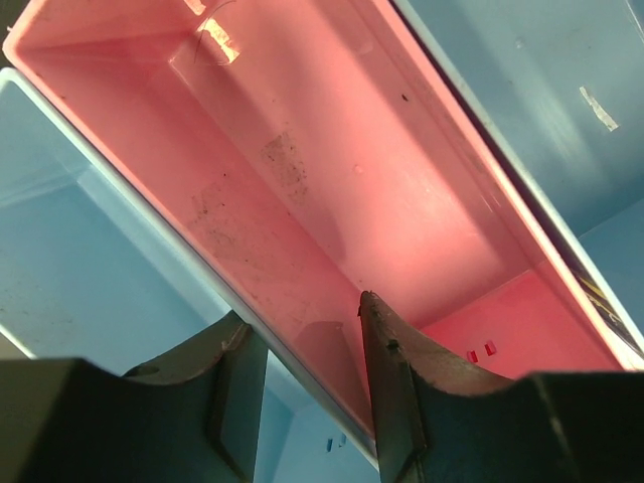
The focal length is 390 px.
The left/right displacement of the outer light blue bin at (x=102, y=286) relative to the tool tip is 4 inches to the left.
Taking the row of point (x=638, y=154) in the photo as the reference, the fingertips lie below it.
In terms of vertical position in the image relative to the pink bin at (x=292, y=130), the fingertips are further down.
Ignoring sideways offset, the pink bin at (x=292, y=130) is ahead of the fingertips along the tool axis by 2 inches.
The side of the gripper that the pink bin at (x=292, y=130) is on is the left.
